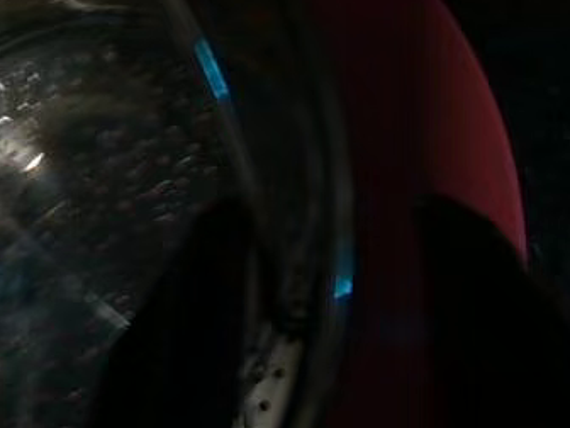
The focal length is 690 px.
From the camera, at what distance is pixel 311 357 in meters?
0.09

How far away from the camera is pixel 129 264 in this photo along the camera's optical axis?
15.5 centimetres

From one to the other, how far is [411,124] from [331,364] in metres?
0.07

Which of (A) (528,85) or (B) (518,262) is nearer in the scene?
(B) (518,262)

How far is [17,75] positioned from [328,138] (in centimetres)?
10.5

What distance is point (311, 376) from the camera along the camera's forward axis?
0.09 metres

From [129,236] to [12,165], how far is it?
37mm

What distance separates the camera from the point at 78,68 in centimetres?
16.4

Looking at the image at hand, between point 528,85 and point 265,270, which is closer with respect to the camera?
point 265,270

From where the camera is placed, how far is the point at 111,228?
0.16 metres

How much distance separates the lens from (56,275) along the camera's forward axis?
15.9cm

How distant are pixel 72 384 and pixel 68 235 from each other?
0.03m

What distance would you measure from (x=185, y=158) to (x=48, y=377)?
58mm

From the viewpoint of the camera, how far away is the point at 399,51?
0.15 meters

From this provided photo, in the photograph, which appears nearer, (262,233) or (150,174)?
(262,233)

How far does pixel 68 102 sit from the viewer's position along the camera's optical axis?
16.3 centimetres

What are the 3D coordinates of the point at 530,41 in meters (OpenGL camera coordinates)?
(0.060, 0.043, -0.167)

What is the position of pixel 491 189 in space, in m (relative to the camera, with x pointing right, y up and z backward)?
(0.041, 0.005, -0.137)

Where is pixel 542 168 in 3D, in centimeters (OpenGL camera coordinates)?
(6.0, 1.1, -16.1)

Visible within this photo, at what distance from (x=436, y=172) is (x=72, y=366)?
0.294 ft

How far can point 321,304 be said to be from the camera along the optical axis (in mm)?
91
